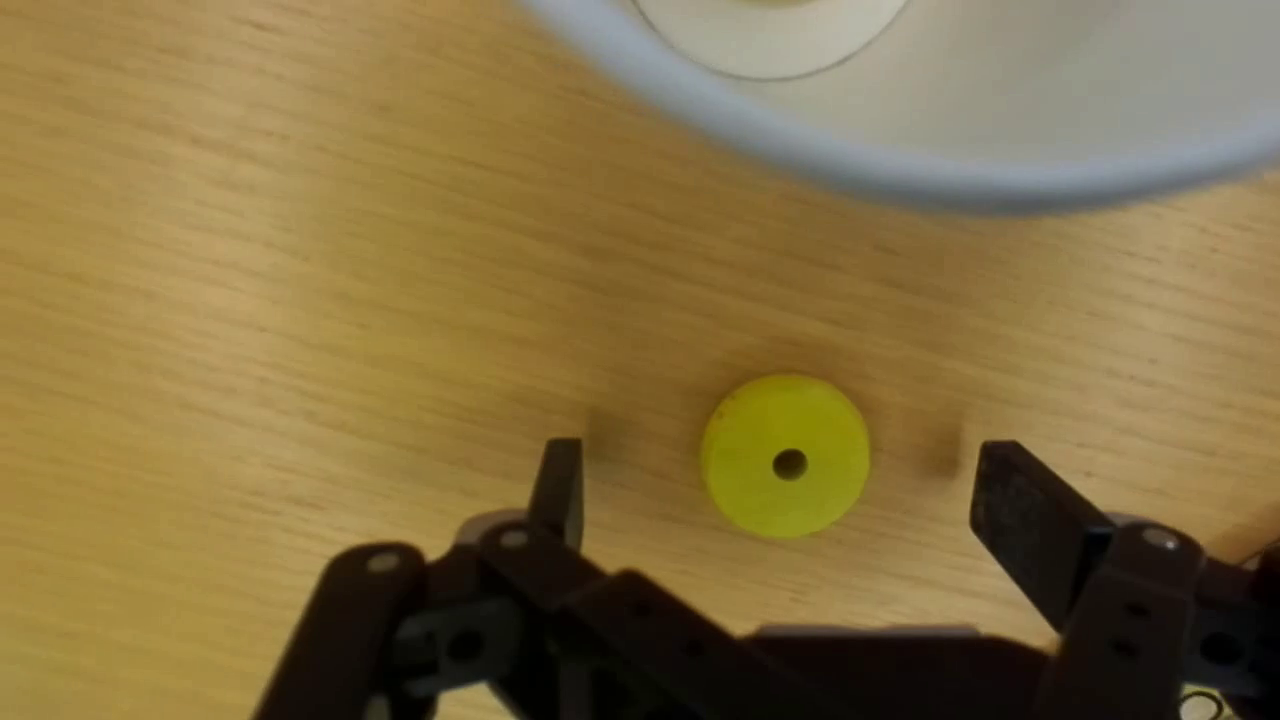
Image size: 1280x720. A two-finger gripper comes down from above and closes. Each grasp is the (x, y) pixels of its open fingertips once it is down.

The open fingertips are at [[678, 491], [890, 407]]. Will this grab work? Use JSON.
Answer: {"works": true}

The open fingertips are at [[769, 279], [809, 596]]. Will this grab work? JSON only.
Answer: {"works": true}

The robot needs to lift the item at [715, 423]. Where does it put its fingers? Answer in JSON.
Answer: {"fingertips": [[660, 495], [908, 400]]}

